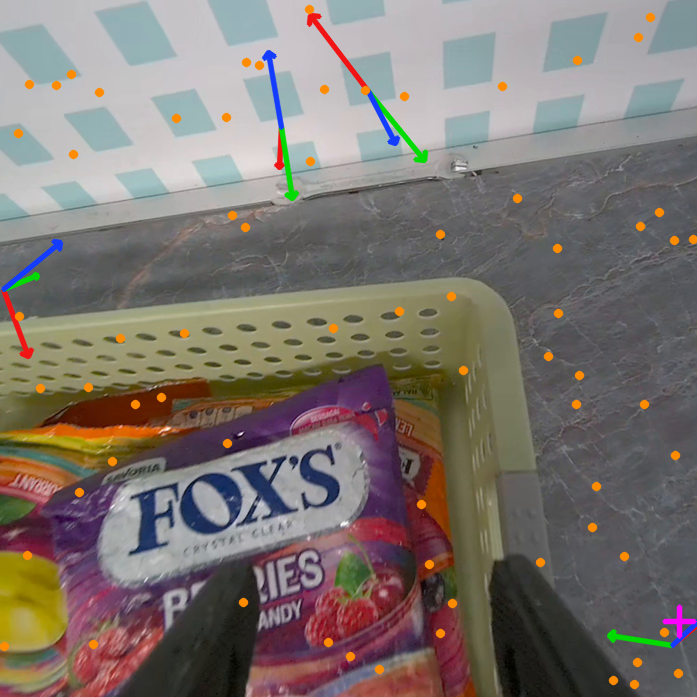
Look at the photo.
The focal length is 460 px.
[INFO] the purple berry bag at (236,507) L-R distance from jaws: Left: 0.05 metres.
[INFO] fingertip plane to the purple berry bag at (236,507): 0.06 metres.
